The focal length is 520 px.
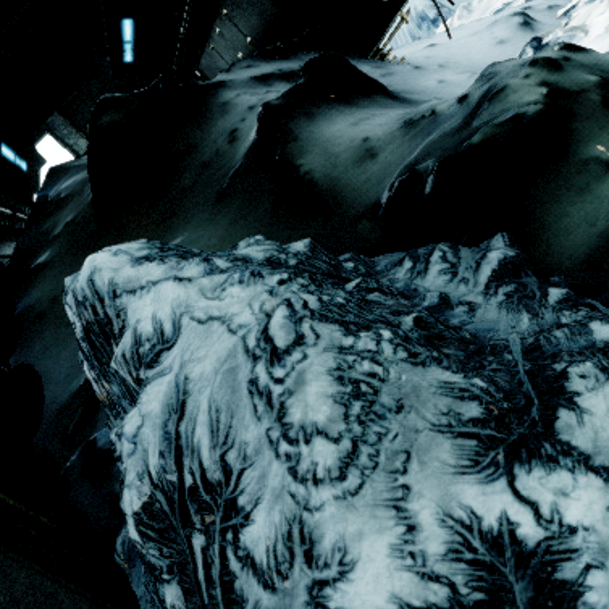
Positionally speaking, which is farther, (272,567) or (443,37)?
(443,37)

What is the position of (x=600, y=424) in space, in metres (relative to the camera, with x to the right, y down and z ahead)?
(0.45, 0.18, 0.75)

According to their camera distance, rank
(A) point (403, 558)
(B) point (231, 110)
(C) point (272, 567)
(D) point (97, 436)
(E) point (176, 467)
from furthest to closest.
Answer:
(B) point (231, 110) > (D) point (97, 436) > (E) point (176, 467) > (C) point (272, 567) > (A) point (403, 558)

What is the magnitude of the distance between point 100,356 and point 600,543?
3.43ft

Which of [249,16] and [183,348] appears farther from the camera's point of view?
[249,16]

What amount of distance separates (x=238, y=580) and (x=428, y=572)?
1.13 ft

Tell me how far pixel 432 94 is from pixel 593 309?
3.16m

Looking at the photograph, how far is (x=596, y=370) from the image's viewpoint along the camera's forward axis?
2.70 feet

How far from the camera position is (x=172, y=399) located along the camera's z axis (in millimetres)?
910

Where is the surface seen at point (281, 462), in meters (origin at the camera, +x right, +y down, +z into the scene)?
(-0.03, 0.24, 0.75)

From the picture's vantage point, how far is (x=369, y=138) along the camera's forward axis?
285 centimetres

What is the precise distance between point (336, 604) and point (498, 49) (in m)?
5.56

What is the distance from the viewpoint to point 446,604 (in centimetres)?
64

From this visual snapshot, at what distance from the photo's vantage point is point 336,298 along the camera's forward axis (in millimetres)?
927

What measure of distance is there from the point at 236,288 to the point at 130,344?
0.87ft

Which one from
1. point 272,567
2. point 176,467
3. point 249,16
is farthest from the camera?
point 249,16

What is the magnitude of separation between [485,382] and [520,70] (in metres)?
1.97

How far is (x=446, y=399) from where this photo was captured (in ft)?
2.53

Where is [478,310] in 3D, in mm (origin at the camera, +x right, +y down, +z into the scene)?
(500, 24, 1457)

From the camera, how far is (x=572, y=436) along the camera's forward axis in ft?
2.39

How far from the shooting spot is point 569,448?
708 mm

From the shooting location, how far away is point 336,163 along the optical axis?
2818 mm

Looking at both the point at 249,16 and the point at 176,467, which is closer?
the point at 176,467
